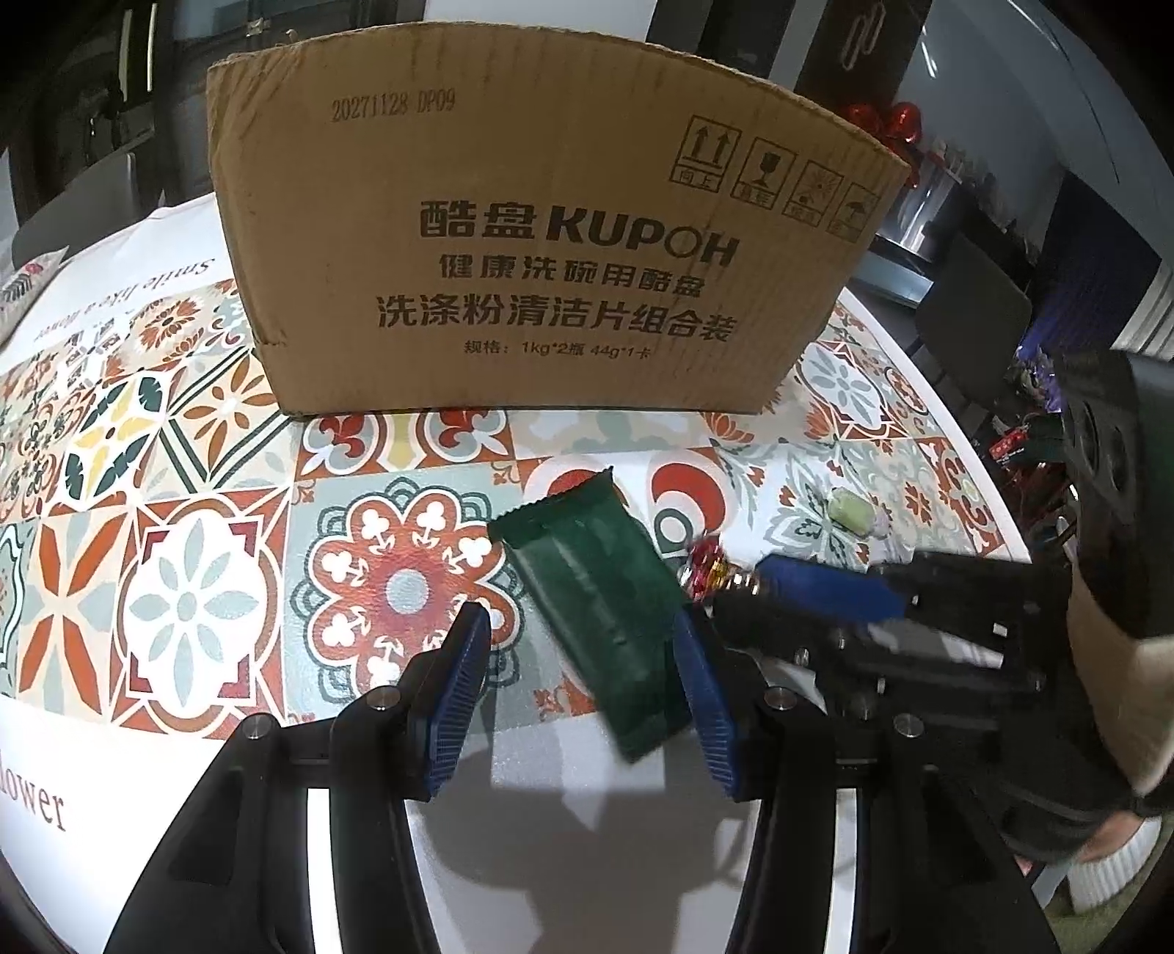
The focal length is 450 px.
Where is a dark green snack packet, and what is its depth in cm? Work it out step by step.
Pixel: (588, 564)
Opposite edges: (559, 643), (673, 575)
Apparent size = √((673 − 559)² + (643 − 575)²) = 133 px
Actual size ≈ 4.4 cm
Distance = focal length × actual size ÷ apparent size = 450 × 4.4 ÷ 133 = 14.9 cm
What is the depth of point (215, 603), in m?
0.119
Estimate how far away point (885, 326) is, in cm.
213.9
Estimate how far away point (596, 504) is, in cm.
16.0
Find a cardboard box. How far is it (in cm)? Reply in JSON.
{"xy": [458, 213], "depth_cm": 10.7}
